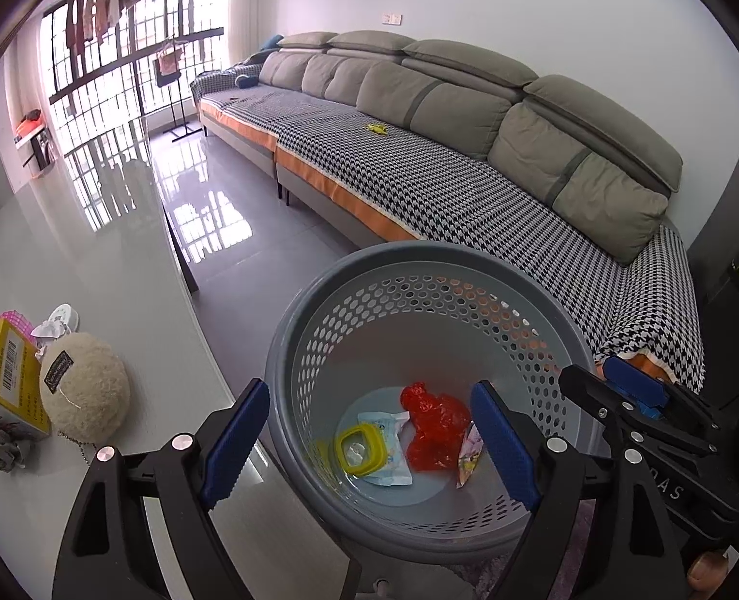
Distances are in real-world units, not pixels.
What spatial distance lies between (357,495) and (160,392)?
289mm

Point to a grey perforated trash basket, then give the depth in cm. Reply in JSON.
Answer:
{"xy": [293, 329], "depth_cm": 19.8}

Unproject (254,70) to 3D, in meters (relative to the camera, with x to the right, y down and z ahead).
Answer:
(-1.013, -2.023, 1.890)

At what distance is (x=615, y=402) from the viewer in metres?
0.098

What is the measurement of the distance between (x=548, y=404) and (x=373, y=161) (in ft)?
2.875

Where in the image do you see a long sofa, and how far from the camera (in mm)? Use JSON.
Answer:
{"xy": [443, 173], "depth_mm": 918}

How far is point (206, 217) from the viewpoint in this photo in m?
1.398

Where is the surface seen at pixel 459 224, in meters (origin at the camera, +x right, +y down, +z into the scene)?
(0.229, -0.193, 0.719)

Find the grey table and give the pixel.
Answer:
(104, 280)

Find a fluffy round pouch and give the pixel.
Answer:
(84,386)

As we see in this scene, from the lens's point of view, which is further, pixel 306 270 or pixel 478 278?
pixel 306 270

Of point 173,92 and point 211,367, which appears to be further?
point 173,92

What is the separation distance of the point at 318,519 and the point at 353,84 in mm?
1811

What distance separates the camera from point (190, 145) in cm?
206.2

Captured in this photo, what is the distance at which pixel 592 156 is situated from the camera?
0.763 m

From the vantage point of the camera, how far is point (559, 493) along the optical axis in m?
0.048

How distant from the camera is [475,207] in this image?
79.4 centimetres

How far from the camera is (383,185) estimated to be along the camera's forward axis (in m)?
0.813

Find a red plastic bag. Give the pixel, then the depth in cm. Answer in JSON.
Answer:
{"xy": [432, 427], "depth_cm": 32.6}

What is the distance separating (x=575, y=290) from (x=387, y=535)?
741 mm

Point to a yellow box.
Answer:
(12, 372)

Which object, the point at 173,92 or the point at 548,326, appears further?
the point at 173,92

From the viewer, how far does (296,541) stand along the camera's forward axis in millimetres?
101
